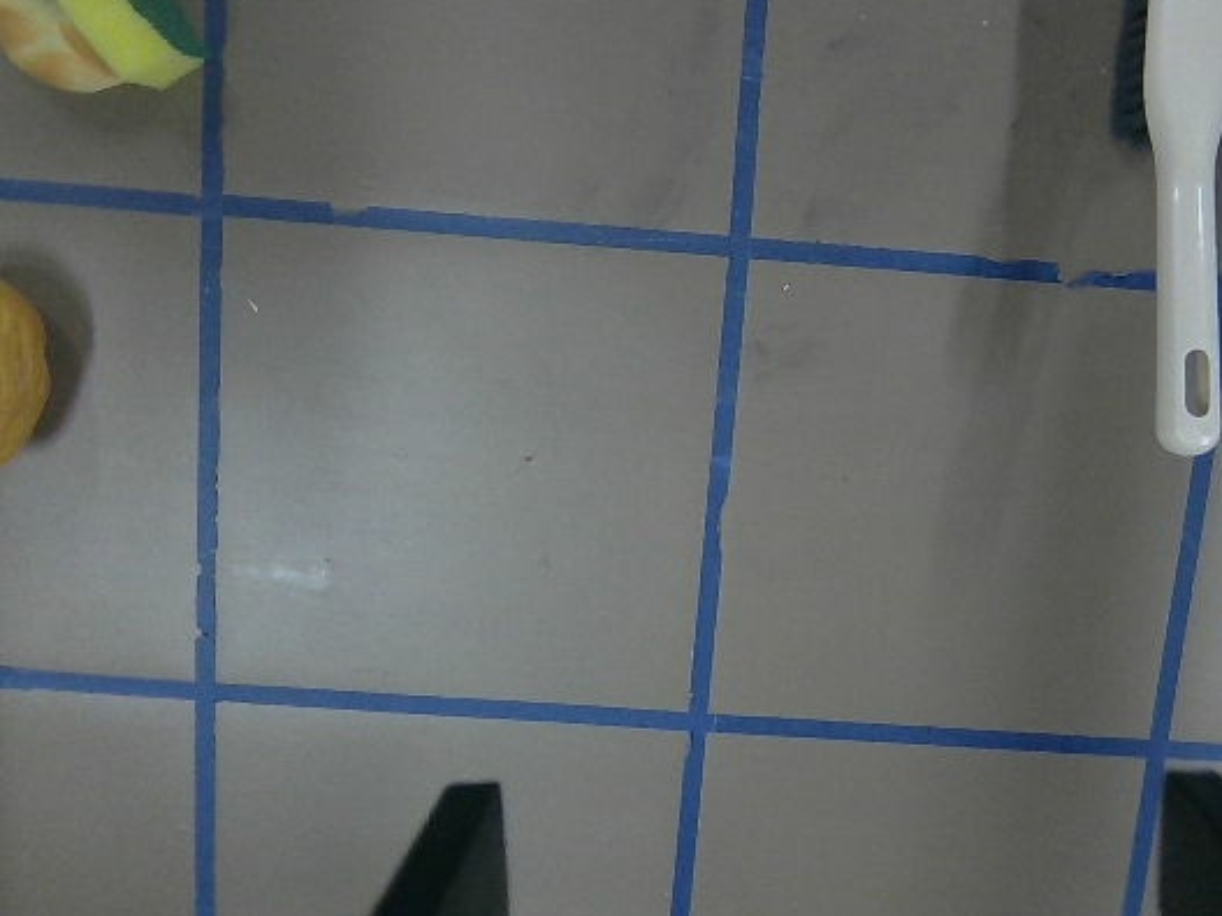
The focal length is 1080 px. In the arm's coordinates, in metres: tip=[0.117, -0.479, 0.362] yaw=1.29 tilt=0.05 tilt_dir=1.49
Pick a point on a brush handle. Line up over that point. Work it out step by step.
Brush handle: pixel (1204, 131)
Going straight down, the gripper lands at: (744, 463)
Offset right in the image ≈ 0.194 m
Offset up in the image ≈ 0.144 m
Image right, in the arm's axes = (cos(yaw), sin(yaw)) = (cos(1.29), sin(1.29)) = (0.277, 0.961)
Image up, in the arm's axes = (-sin(yaw), cos(yaw)) = (-0.961, 0.277)
Move = offset right * image right + offset up * image up = 0.194 * (0.277, 0.961) + 0.144 * (-0.961, 0.277) = (-0.085, 0.226) m
New position = tip + move = (0.117, -0.479) + (-0.085, 0.226) = (0.032, -0.253) m
Length of the move = sqrt((-0.085)^2 + 0.226^2) = 0.241 m
Lined up before moving (within 0.02 m)? 0.241 >= 0.02, so no
